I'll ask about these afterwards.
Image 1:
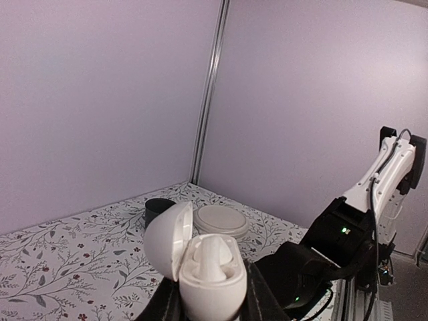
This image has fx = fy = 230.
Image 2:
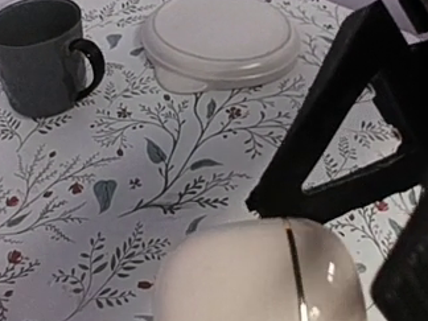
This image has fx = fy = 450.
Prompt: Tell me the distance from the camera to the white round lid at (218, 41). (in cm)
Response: That's 47.1 cm.

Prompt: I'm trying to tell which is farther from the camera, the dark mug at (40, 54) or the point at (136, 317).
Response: That's the dark mug at (40, 54).

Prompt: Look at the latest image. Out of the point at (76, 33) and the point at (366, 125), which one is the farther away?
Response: The point at (366, 125), I'd say.

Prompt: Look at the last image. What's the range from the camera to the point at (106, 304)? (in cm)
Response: It's about 29.5 cm away.

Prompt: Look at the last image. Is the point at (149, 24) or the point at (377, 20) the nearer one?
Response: The point at (377, 20) is closest.

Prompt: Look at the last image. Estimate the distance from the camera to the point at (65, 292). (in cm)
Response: Depth: 29.8 cm.

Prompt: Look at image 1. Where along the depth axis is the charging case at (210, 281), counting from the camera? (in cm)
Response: Roughly 6.5 cm from the viewpoint.

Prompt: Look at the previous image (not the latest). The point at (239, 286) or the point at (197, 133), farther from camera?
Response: Farther: the point at (197, 133)

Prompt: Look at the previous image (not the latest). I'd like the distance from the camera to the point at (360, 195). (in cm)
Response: 25.9 cm.

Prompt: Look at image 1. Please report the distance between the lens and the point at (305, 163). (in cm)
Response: Around 79.1 cm.

